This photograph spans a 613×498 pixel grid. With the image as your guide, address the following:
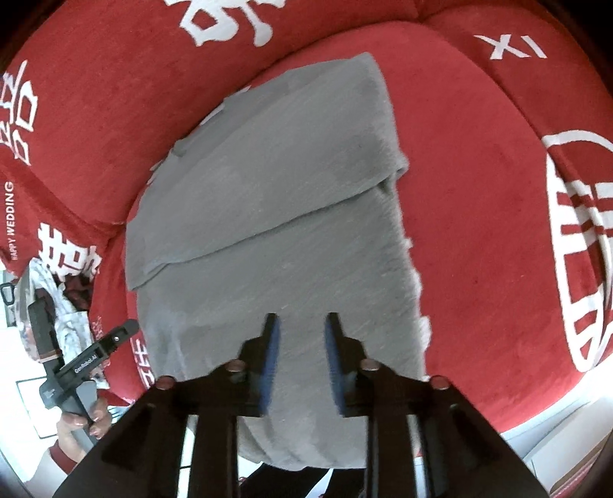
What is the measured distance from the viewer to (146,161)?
1.021 ft

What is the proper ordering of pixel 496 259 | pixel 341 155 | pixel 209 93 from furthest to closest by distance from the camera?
pixel 209 93 > pixel 341 155 > pixel 496 259

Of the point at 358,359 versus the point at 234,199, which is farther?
the point at 234,199

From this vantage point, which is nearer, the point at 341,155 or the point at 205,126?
the point at 341,155

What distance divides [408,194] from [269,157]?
5.32 inches

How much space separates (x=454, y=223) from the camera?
13.8cm

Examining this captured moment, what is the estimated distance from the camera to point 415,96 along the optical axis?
16.3cm

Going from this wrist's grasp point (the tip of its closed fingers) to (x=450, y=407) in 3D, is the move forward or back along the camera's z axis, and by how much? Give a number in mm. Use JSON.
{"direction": "back", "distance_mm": 73}

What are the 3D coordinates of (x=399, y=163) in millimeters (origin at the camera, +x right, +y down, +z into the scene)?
(76, -71, 155)

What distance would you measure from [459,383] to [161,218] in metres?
0.416

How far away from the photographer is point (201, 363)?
0.246 meters

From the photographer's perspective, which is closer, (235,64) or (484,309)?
(484,309)

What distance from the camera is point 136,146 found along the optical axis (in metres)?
0.270

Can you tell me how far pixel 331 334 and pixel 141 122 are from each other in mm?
354

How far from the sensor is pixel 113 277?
49.5cm

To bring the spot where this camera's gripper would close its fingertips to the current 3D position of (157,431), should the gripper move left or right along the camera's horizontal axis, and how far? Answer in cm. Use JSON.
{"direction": "left", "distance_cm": 4.3}

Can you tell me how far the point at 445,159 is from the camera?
14.6cm

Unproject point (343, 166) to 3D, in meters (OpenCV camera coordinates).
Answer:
(0.036, -0.074, 0.176)

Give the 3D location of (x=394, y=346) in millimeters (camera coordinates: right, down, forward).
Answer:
(68, 62, 149)

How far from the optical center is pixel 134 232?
0.359 metres

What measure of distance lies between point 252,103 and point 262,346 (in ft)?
0.913

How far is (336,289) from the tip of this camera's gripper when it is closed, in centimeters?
5.4

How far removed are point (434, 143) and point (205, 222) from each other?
0.248 meters

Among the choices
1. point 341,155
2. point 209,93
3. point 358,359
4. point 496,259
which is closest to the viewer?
point 358,359

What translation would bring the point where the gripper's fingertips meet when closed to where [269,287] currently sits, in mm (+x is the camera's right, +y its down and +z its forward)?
(-25, -12, 74)

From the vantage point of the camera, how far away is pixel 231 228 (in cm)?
23.4

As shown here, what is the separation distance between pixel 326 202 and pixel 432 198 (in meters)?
0.082
